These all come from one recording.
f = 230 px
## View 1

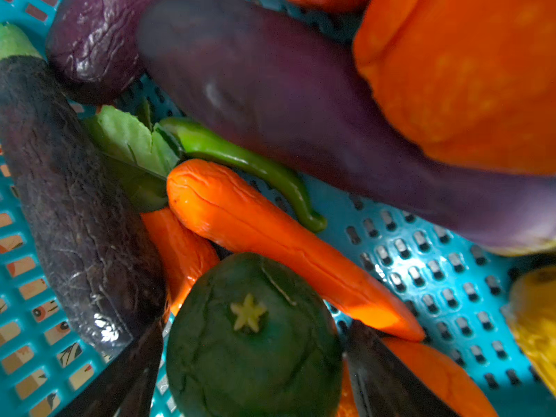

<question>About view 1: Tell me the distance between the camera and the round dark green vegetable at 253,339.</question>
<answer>7.2 centimetres</answer>
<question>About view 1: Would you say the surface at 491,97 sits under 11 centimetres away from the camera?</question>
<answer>Yes</answer>
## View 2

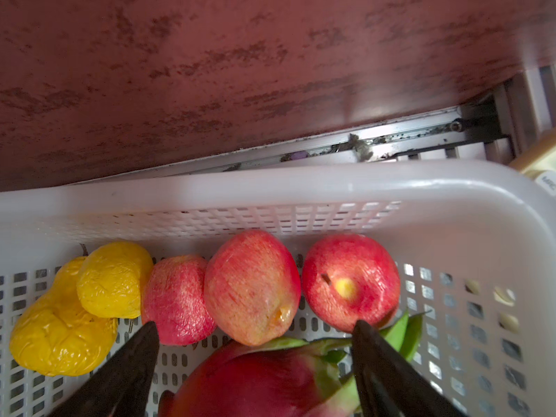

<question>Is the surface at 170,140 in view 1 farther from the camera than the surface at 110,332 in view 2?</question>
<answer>No</answer>
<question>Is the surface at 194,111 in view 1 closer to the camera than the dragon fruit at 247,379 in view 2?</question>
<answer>Yes</answer>
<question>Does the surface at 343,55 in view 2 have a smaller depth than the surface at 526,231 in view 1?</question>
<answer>No</answer>
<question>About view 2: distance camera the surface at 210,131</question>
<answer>19.6 centimetres</answer>
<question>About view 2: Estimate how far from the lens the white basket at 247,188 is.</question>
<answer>10.6 centimetres</answer>
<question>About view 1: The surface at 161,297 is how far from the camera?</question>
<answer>9.8 centimetres</answer>
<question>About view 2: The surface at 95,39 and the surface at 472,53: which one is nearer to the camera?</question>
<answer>The surface at 95,39</answer>
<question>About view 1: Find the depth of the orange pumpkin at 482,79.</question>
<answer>4.4 centimetres</answer>
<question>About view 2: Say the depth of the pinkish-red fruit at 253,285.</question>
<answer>12.5 centimetres</answer>
